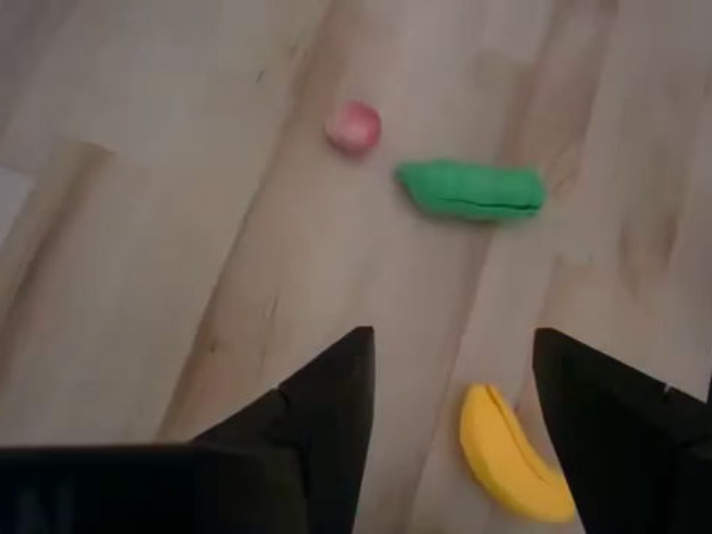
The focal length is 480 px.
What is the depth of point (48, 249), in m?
0.221
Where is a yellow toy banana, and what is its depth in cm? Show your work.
Location: (528, 487)
Edges: (482, 482), (530, 445)
Size in the image = sqrt((530 - 482)**2 + (482 - 445)**2) = 61 px
Physical size ~ 3.3 cm
Distance = focal length * physical size / size in the image = 480 * 3.3 / 61 = 26.0 cm
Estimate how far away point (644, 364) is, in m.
0.325
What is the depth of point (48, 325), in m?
0.219
